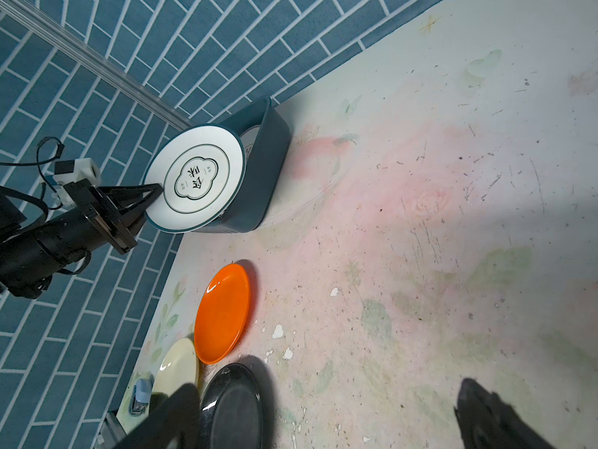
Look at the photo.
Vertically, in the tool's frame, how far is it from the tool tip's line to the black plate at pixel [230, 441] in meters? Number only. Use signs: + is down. +0.27
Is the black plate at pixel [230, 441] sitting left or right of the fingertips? left
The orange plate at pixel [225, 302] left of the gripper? yes
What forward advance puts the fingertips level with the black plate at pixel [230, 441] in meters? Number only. 0.13
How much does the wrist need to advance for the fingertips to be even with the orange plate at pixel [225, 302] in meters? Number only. 0.30
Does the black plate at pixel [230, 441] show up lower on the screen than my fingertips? yes
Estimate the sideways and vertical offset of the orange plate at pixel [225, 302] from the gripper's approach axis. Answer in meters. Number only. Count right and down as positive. (-0.16, +0.20)
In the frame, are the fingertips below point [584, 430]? no
